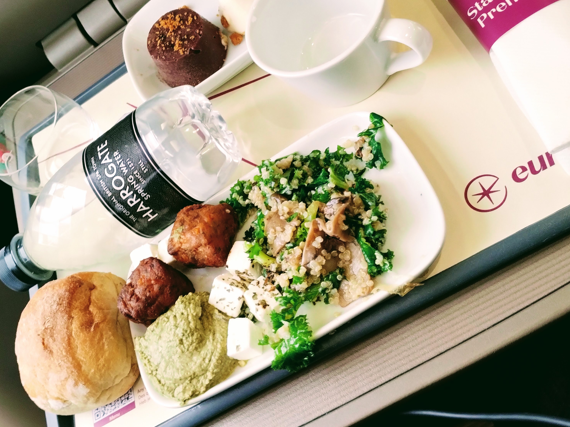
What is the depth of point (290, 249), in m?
0.322
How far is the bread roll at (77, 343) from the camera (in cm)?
36.1
